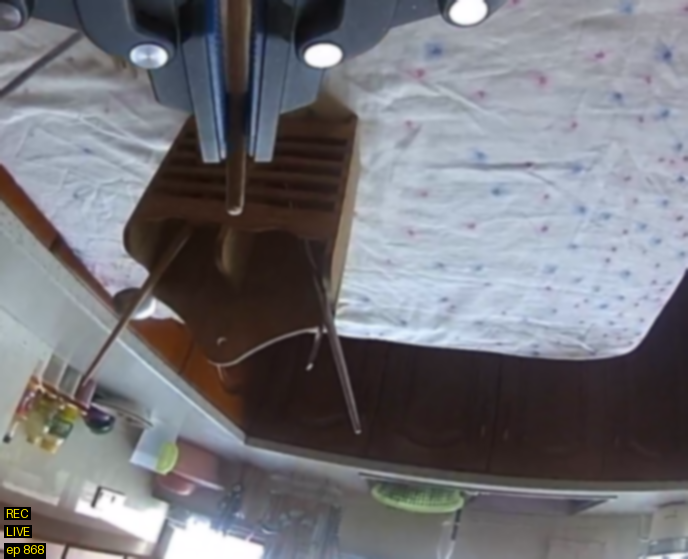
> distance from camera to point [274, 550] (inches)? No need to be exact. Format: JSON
{"estimate_in": 59}
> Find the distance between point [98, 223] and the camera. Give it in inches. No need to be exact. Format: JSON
{"estimate_in": 22}
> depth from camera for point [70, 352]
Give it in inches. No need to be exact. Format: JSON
{"estimate_in": 37}
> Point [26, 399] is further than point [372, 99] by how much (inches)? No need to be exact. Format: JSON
{"estimate_in": 28}
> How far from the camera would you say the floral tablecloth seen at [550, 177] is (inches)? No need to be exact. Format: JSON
{"estimate_in": 14}
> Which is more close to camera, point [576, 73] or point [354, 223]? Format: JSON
{"estimate": "point [576, 73]"}
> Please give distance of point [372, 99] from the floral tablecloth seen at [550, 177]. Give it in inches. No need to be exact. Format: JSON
{"estimate_in": 6}
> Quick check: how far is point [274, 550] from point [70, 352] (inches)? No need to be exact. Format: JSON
{"estimate_in": 42}
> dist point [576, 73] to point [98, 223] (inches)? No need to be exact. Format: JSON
{"estimate_in": 22}
